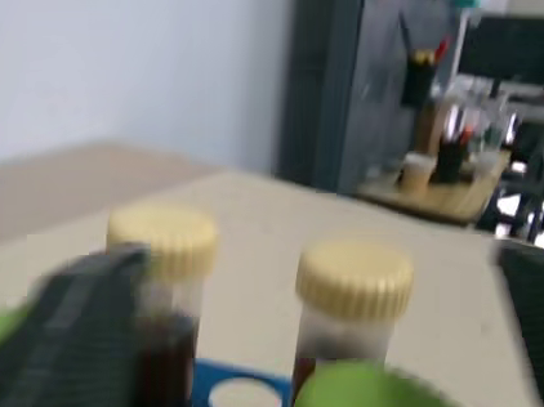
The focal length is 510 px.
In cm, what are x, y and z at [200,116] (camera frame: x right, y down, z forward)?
(-12.8, -15.5, 91.3)

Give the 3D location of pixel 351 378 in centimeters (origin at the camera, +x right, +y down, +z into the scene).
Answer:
(1.5, 3.2, 9.3)

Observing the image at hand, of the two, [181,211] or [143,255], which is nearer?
[143,255]

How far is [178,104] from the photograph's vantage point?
0.856 metres

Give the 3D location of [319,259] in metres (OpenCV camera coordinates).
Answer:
(0.013, 0.016, 0.141)

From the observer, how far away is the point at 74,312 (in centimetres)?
6.8

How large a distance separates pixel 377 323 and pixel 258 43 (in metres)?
0.953

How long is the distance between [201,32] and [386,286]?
81.0 centimetres

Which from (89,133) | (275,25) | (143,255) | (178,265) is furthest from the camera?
(275,25)

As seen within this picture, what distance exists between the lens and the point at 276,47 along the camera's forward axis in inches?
42.73

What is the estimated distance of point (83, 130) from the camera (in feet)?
2.310

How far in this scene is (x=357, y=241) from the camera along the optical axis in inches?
6.13

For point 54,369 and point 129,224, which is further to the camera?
point 129,224

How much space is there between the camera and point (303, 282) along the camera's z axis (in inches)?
5.51

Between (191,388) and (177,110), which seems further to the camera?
(177,110)

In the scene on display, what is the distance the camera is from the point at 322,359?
14.5 centimetres

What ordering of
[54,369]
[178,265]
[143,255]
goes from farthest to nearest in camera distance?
[178,265]
[143,255]
[54,369]

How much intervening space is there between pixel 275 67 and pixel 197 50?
269 mm

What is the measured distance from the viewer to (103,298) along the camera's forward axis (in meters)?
0.077

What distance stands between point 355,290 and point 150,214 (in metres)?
0.067

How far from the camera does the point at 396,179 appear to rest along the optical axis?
1305 millimetres

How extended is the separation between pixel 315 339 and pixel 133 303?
2.67 inches
